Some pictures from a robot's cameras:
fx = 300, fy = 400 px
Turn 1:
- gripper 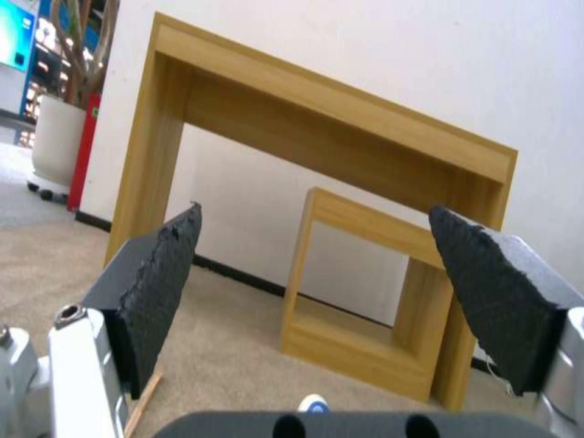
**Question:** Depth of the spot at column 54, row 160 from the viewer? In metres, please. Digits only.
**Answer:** 1.92

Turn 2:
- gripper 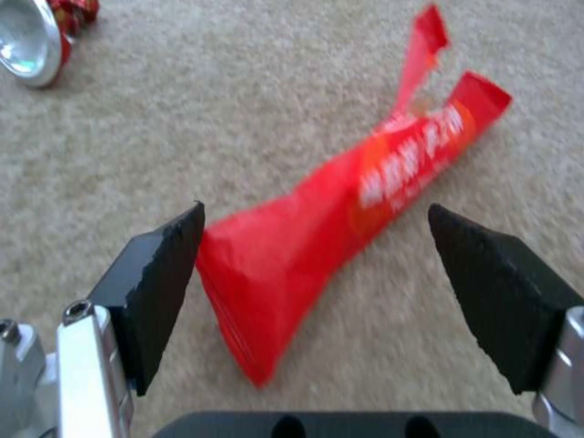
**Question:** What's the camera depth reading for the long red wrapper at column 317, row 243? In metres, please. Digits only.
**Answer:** 0.14

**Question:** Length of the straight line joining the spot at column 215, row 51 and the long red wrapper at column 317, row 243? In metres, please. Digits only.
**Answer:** 0.21

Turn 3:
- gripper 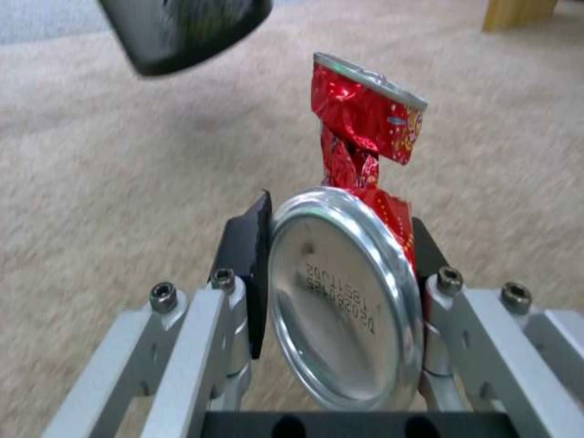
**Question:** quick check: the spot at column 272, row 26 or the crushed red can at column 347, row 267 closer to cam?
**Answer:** crushed red can at column 347, row 267

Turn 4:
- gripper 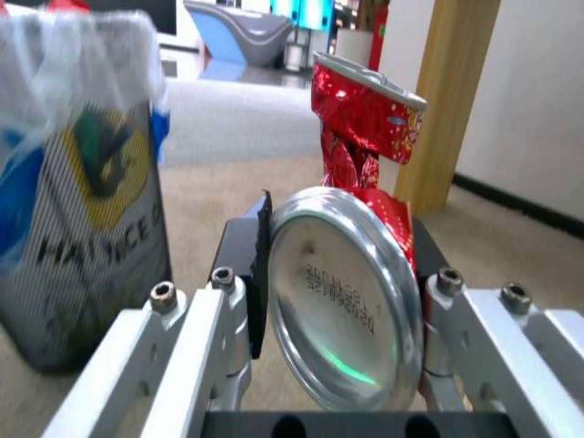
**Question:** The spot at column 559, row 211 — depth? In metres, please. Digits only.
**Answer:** 1.16

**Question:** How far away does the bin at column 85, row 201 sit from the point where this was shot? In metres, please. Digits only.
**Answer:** 0.31

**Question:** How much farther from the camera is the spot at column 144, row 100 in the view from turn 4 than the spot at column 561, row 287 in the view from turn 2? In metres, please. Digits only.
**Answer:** 0.25

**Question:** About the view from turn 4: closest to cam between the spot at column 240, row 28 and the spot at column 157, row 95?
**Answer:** spot at column 157, row 95

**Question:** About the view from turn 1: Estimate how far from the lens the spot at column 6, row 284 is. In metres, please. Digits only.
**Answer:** 0.89

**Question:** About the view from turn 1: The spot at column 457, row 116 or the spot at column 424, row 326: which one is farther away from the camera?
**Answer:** spot at column 457, row 116

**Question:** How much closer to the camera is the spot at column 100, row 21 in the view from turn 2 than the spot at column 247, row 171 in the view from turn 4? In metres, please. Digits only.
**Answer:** 0.78

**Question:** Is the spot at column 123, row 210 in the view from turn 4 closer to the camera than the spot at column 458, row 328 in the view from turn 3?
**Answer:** No.

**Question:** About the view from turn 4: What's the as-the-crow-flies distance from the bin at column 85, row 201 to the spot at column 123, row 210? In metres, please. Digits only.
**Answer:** 0.04

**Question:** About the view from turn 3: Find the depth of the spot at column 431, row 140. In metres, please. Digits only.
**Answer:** 0.37

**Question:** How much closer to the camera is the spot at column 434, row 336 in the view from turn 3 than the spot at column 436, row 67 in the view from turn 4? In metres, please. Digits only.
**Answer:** 0.73

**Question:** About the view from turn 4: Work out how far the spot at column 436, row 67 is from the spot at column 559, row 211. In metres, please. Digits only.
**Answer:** 0.79

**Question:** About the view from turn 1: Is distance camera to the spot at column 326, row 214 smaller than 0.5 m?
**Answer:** No.

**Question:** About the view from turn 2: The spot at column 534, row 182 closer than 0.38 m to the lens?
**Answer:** Yes.

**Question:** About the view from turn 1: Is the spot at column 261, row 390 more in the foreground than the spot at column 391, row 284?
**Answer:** Yes.

